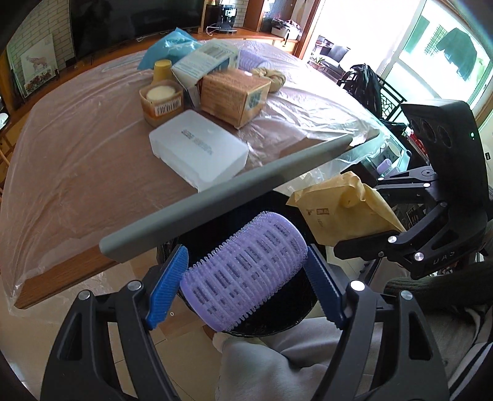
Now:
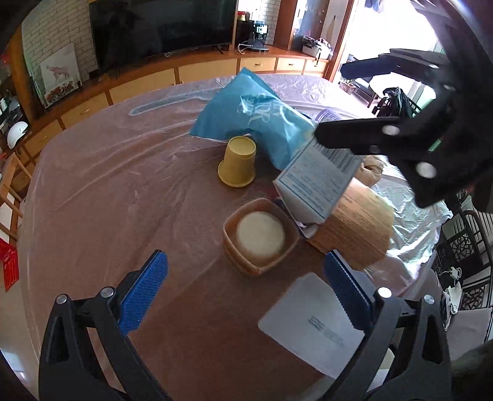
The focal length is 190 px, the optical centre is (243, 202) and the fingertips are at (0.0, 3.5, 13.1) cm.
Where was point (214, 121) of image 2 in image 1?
[151, 57]
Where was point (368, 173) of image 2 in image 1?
[267, 78]
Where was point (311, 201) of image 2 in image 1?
[190, 72]
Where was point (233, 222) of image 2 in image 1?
[146, 90]
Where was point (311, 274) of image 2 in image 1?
[189, 110]
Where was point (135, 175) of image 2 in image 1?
[100, 97]
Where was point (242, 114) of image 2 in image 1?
[165, 48]
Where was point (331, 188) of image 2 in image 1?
[205, 65]
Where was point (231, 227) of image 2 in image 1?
[144, 92]
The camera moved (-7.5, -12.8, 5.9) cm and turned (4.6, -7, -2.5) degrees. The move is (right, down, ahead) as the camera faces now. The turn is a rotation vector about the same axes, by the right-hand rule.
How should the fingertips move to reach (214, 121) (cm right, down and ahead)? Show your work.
Match in image 1: (151, 57)
Lens distortion: too large to triangulate
Depth by eye ≈ 16.7 cm
Right of the camera ≈ -2.8 cm
Down from the camera ≈ -7.7 cm
From the fingertips = (right, down, depth) - fingertips = (-2.8, -7.7, 16.7) - (0.0, 3.5, 13.1) = (-2.8, -11.2, 3.6) cm
Would the fingertips close on that exact spot? no
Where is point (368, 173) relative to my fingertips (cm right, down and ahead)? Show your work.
Match in image 1: (267, 78)
Lens distortion: too large to triangulate
Depth by eye ≈ 18.6 cm
Right of the camera ≈ 14.7 cm
Down from the camera ≈ -3.4 cm
From the fingertips = (right, down, depth) - fingertips = (14.7, -3.4, 18.6) - (0.0, 3.5, 13.1) = (14.7, -6.9, 5.5) cm
Would the fingertips close on that exact spot? no
